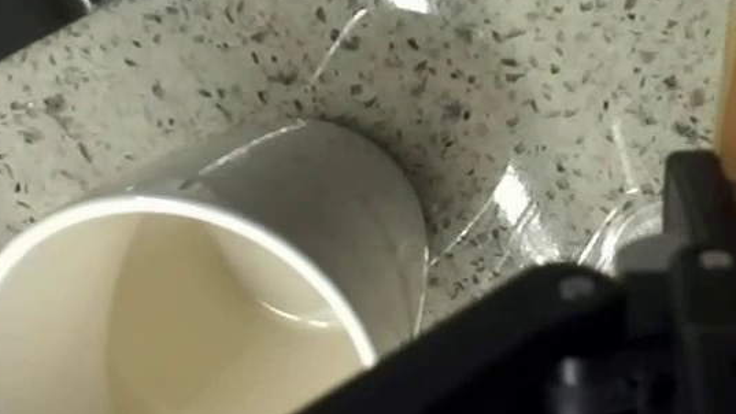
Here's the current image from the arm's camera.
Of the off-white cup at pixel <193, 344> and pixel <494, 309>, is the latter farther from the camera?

no

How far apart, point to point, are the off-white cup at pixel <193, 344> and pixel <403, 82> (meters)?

Around 0.090 m.

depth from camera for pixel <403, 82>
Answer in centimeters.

About 27.9 cm from the camera.

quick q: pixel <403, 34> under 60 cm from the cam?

yes

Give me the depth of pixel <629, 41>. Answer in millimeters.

It's 257 mm away.

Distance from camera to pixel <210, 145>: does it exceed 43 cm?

no

